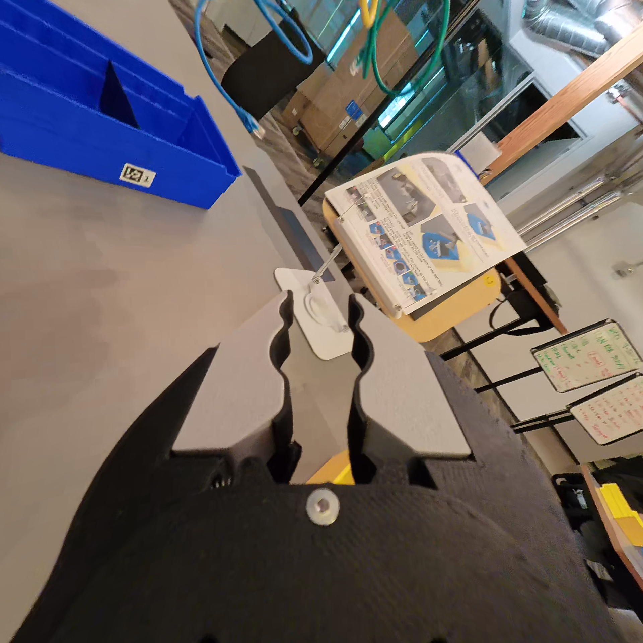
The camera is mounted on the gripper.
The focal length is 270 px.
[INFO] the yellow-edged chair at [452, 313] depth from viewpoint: 492 mm.
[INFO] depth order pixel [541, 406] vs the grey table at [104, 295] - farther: Pixel [541, 406].
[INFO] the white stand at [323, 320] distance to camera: 598 mm.
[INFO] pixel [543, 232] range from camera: 3586 mm.
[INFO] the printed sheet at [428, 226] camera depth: 526 mm.
